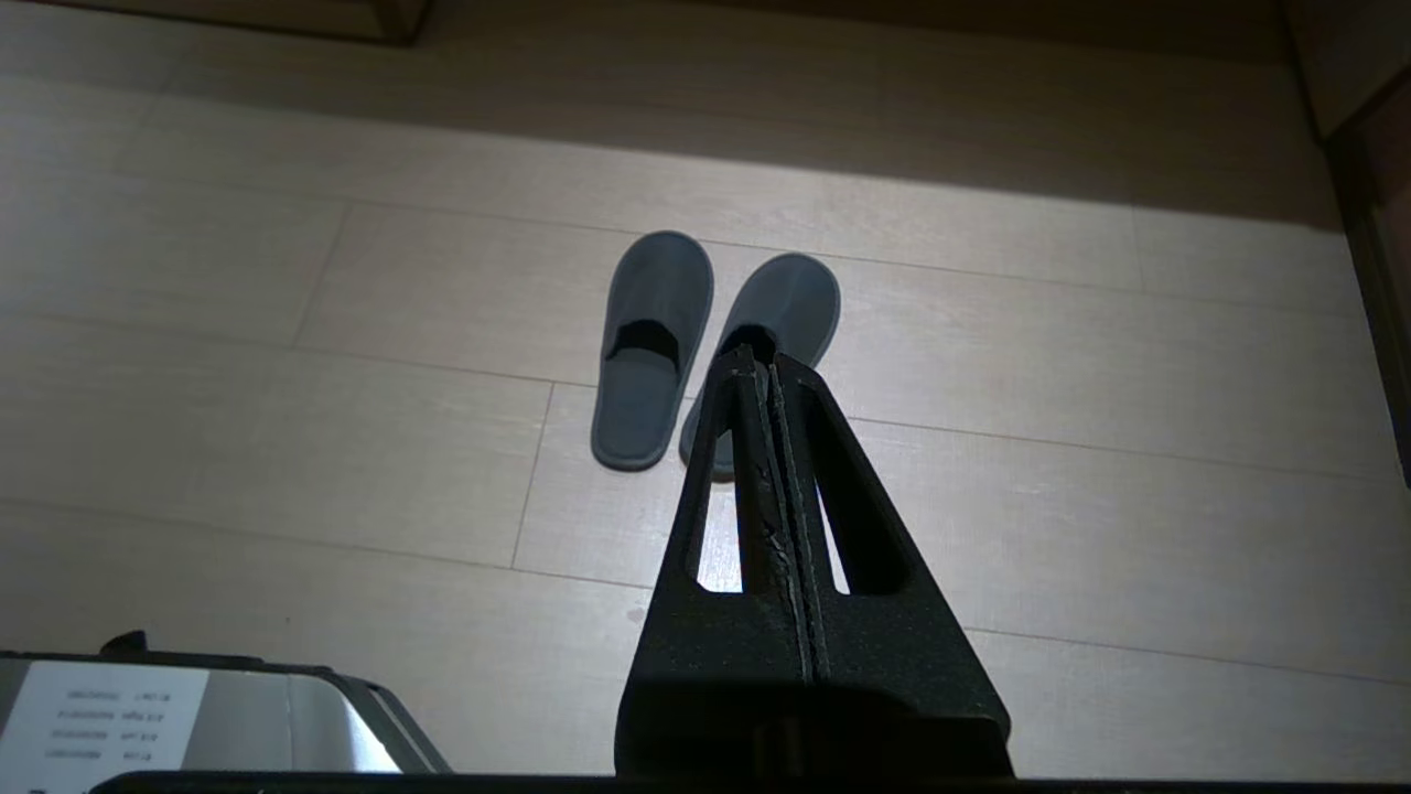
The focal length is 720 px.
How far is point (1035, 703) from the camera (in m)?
0.636
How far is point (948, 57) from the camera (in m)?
0.940
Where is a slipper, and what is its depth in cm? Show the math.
Location: (664, 282)
Edge pixels: (621, 470), (674, 232)
Size in the image = √((674 − 621)² + (470 − 232)²) = 244 px
Real size ≈ 26.8 cm
Distance = focal length × real size / size in the image = 720 × 26.8 / 244 = 79.1 cm
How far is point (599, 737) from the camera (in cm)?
61.3
